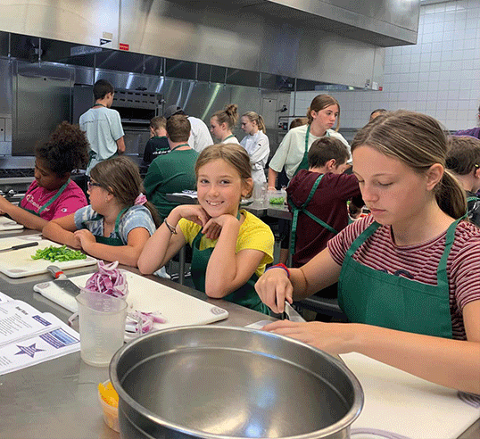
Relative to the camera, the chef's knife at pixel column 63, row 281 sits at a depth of 1.81 m.
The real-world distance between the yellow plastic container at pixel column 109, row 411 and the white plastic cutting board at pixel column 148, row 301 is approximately 0.52 m.
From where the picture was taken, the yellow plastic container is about 1.23 m away.
